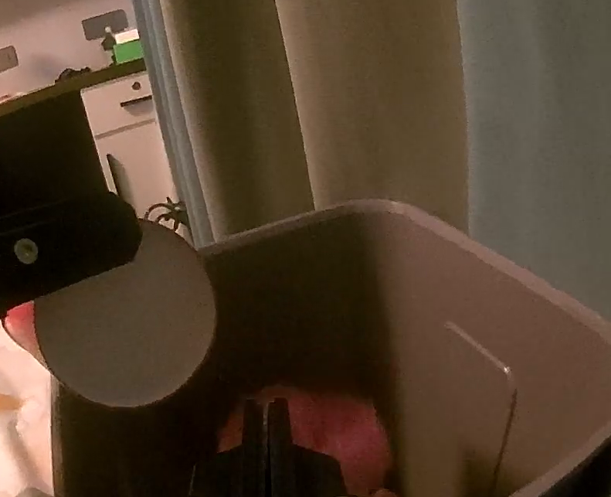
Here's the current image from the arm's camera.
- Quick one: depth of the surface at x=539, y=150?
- Roughly 7.8 inches.
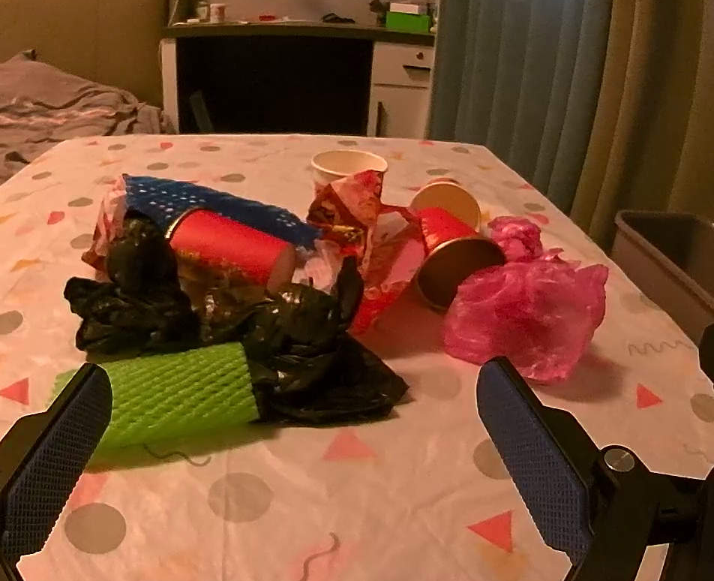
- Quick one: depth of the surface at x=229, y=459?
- Roughly 9.2 inches.
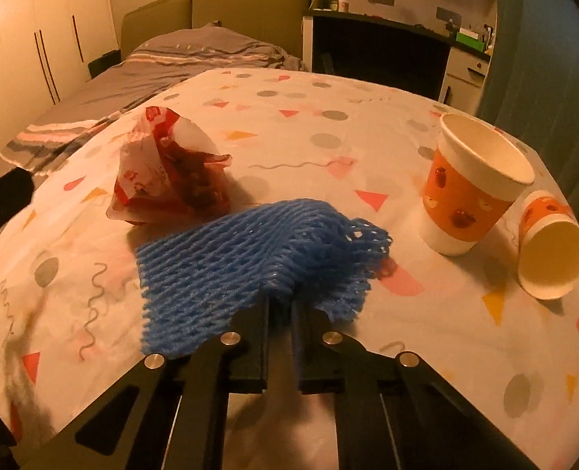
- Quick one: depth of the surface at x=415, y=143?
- Roughly 9.7 inches.
